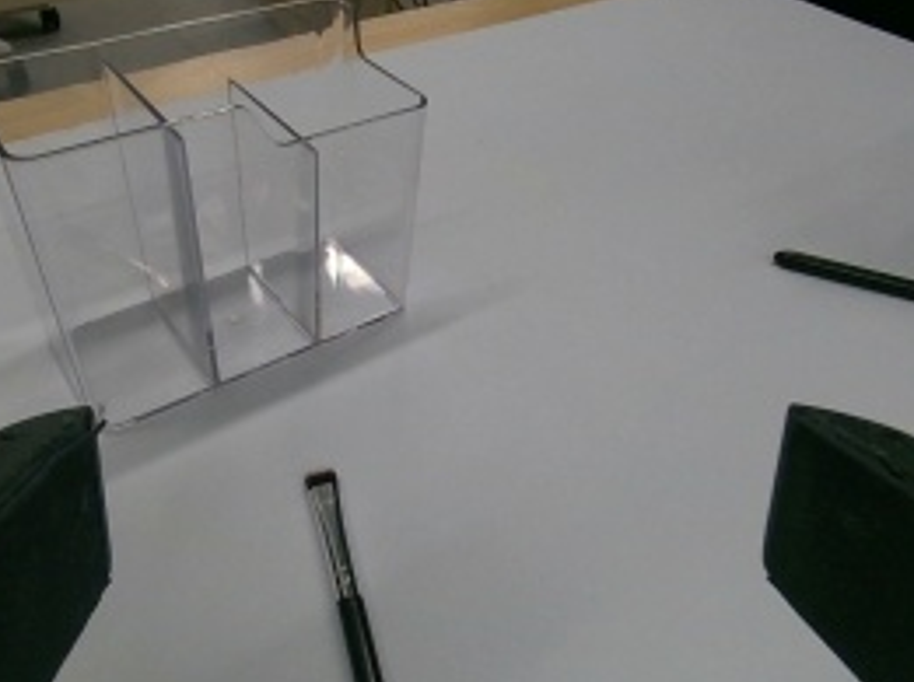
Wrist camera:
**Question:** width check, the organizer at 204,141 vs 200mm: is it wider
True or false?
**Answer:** false

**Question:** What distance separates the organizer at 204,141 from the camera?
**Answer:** Looks like 202mm.

